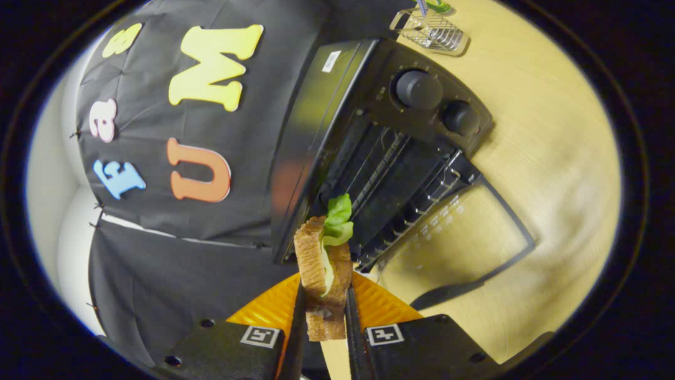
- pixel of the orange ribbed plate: (261, 306)
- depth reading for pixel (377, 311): 7.9 cm.
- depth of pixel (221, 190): 72.6 cm.
